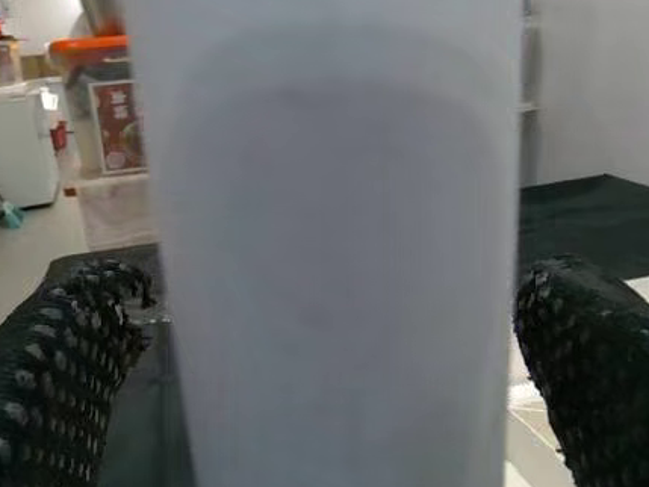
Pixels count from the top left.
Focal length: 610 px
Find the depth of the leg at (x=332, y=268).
5.6 centimetres
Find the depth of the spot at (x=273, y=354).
6.0 centimetres
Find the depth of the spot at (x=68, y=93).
125.0 centimetres
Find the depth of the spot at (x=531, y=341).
9.3 centimetres
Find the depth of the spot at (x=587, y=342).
8.1 centimetres
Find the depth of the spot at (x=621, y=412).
7.4 centimetres
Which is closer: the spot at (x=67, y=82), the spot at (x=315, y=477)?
the spot at (x=315, y=477)
